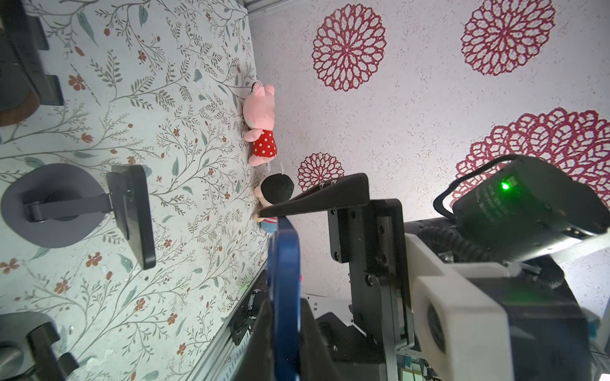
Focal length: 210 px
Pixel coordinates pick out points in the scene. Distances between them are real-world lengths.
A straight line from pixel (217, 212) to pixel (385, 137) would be 534 mm long.
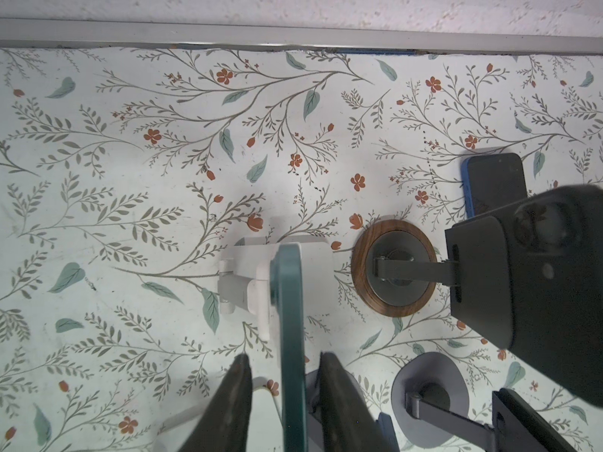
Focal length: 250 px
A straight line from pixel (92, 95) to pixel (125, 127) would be 43 mm long.
